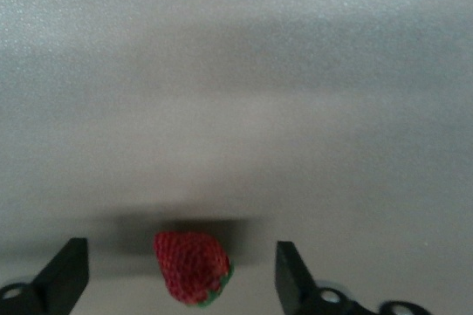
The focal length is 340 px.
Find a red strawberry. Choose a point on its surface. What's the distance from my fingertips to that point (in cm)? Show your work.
Where the fingertips would meet: at (182, 261), depth ≈ 16.4 cm
Red strawberry: at (195, 267), depth ≈ 15.2 cm
Forward = object depth - fingertip depth = 15.2 - 16.4 = -1.2 cm
Right of the fingertips ≈ 0.7 cm
Down from the fingertips ≈ -0.2 cm
Distance = sqrt(forward^2 + right^2 + down^2) = sqrt((-1.2)^2 + 0.7^2 + (-0.2)^2) = 1.4 cm
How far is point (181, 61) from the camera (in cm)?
14.6
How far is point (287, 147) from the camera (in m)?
0.158
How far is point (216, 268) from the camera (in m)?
0.155
